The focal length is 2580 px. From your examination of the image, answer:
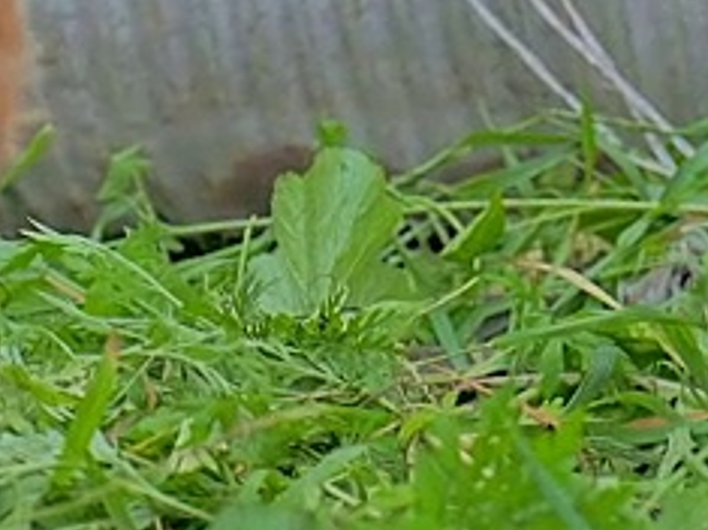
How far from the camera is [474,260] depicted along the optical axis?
124 inches

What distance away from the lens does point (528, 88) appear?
12.1 ft

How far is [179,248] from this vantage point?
11.9 feet

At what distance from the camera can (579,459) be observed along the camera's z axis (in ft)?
8.09

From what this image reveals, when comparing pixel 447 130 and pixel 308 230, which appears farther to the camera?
pixel 447 130

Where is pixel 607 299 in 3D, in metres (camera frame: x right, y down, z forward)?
(0.29, 0.04, 2.97)

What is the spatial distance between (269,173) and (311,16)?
0.87 ft

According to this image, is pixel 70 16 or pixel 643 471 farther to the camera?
pixel 70 16

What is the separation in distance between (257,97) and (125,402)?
1339mm

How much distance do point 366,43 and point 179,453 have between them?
1541 millimetres

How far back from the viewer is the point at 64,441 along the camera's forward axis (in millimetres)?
2273

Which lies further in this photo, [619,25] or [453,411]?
[619,25]

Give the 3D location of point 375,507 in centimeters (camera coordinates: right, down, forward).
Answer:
(2, 19, 207)

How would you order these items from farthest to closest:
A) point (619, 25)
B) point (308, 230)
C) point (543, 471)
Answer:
point (619, 25) → point (308, 230) → point (543, 471)

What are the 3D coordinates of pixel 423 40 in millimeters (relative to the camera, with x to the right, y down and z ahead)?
(100, -324, 3718)

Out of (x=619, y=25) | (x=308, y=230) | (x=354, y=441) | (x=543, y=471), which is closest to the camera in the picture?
(x=543, y=471)

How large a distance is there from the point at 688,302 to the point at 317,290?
1.39ft

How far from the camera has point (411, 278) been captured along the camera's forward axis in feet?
10.1

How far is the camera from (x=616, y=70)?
3.55 metres

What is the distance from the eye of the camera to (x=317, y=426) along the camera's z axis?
2453 mm

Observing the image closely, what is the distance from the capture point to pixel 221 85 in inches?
152

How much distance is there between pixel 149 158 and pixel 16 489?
175 centimetres

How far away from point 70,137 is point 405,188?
24.2 inches
